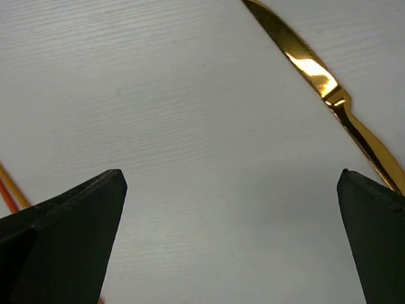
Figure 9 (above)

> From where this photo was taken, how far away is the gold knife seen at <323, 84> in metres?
0.271
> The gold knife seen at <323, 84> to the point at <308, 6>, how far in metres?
0.062
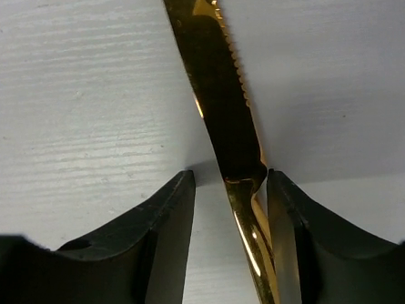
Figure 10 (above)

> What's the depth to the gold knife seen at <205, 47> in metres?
0.124
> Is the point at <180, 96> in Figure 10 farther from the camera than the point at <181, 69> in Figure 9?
Nope.
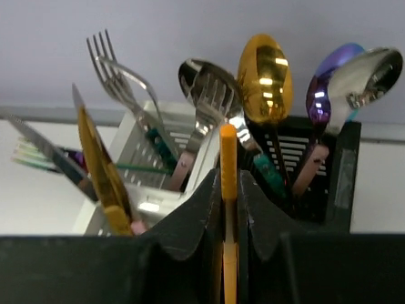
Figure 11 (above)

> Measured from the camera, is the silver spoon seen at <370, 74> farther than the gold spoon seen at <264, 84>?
Nope.
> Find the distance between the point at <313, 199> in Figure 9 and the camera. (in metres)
0.293
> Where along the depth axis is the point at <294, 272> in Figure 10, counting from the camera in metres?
0.083
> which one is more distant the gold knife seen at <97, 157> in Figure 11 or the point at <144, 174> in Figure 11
point at <144, 174> in Figure 11
